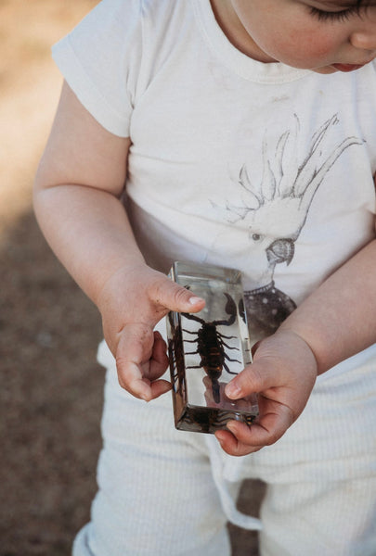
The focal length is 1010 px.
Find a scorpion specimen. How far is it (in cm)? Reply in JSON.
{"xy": [213, 346], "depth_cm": 64.7}
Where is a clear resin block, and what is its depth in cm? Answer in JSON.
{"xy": [208, 349], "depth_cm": 64.2}
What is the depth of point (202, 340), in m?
0.65
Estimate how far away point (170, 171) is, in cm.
70.7
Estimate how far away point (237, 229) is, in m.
0.72
